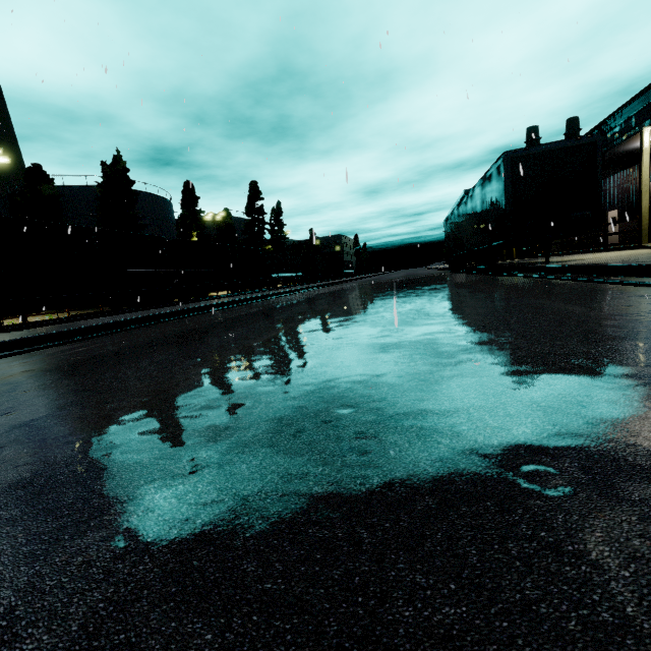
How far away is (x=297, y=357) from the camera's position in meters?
3.06

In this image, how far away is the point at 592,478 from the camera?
98cm

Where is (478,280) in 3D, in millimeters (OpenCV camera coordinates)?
(5203, -1538, 11062)

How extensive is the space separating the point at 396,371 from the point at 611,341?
1.57 meters

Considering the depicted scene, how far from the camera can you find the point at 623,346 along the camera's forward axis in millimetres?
2174

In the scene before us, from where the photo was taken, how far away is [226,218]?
161 ft

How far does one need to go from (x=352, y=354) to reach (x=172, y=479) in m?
1.87

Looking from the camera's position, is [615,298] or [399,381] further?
[615,298]

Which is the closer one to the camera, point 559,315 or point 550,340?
point 550,340

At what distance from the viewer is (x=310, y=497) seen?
106 centimetres

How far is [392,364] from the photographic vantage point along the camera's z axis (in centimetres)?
243

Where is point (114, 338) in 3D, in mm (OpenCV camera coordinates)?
(-4607, 278, 7105)

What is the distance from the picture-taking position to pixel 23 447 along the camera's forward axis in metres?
1.77

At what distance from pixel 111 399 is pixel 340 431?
196cm

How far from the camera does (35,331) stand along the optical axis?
9.40 metres

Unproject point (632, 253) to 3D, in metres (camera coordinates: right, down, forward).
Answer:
(9.58, -2.24, 10.17)

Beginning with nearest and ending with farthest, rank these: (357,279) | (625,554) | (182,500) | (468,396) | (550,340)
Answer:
(625,554)
(182,500)
(468,396)
(550,340)
(357,279)

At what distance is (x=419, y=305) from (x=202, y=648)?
5722 millimetres

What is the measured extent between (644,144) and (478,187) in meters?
7.81

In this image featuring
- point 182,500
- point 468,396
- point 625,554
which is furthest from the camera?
point 468,396

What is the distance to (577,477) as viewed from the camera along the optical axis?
39.1 inches

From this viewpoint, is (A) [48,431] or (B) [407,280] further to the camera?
(B) [407,280]

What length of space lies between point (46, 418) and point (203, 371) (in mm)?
1112
